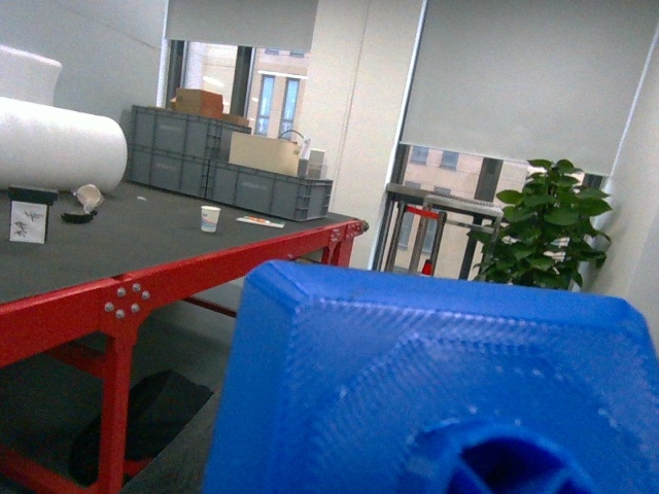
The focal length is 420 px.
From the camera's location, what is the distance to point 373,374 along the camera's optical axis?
7.4cm

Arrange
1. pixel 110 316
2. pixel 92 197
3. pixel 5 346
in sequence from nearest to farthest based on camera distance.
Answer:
pixel 5 346
pixel 110 316
pixel 92 197

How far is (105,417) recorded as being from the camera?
40.07 inches

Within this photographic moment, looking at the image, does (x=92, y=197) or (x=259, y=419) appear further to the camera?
(x=92, y=197)

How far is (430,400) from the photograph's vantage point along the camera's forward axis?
0.07m

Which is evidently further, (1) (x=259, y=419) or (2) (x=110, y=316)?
(2) (x=110, y=316)

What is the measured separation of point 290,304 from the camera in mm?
78

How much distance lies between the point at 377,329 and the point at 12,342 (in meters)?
0.87

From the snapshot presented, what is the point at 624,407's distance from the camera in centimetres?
7.6

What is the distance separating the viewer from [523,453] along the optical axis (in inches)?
2.69

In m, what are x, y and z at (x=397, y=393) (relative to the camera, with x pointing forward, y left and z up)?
(0.072, -0.010, -0.024)

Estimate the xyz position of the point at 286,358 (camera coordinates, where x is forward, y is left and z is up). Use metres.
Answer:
(0.073, 0.009, -0.018)

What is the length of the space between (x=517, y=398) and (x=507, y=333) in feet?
0.04

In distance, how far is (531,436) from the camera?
0.07 m

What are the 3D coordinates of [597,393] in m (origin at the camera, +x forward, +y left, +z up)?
(0.076, -0.048, -0.025)

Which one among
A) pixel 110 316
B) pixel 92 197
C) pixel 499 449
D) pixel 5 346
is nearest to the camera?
pixel 499 449

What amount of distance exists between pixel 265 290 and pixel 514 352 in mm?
51

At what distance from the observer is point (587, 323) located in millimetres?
81

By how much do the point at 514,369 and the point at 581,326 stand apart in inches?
0.68

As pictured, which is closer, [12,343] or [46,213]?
[12,343]

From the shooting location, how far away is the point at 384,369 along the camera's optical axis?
2.91 inches

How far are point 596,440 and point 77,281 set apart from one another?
1.00m

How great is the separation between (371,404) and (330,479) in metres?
0.01
